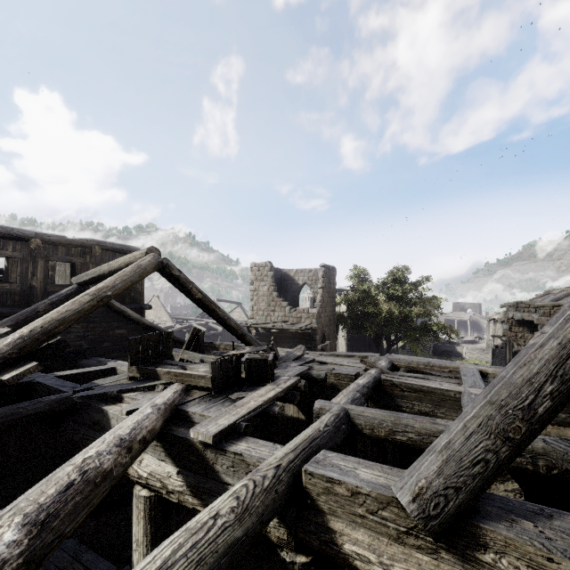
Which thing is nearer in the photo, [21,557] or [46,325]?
[21,557]

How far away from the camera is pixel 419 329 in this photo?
2673 centimetres

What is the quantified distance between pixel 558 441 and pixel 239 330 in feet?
25.9

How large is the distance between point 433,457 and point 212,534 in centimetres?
180

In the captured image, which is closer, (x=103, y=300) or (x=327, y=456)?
(x=327, y=456)

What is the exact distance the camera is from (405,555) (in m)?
2.39

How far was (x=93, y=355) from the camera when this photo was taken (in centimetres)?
1004

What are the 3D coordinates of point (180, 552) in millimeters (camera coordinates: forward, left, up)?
(1833, 673, -1721)

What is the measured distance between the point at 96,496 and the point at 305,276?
2647cm

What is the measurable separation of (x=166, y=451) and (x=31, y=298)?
1065 centimetres

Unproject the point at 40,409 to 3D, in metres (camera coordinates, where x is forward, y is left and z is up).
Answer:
(4.91, 4.22, -2.14)

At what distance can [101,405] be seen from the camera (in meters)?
4.89

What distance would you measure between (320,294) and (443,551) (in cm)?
2095

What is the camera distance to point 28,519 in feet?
5.80

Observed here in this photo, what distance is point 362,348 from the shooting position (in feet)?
117

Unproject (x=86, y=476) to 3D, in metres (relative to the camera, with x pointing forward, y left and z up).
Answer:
(2.28, 1.59, -1.54)

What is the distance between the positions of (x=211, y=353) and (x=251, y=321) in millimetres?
14692

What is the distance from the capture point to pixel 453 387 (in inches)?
227

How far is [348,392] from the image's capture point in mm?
5266

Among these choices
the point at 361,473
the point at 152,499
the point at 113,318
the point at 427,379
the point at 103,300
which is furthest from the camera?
the point at 113,318

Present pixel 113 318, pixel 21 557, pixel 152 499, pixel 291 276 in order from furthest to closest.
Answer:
pixel 291 276 > pixel 113 318 > pixel 152 499 > pixel 21 557

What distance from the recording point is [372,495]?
2.57m
